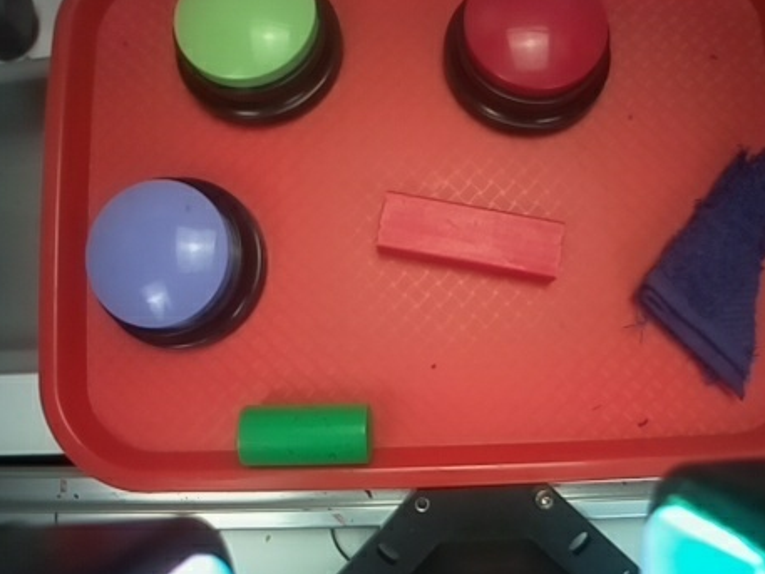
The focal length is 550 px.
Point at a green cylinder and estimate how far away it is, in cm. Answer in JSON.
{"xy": [302, 434], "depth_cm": 25.6}
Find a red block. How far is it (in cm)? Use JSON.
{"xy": [472, 236], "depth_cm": 27.9}
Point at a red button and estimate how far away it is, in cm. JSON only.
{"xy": [528, 30], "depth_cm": 25.8}
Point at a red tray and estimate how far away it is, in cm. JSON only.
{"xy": [441, 360], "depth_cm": 28.4}
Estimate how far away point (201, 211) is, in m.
0.25
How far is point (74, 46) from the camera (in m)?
0.28
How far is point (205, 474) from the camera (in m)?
0.27
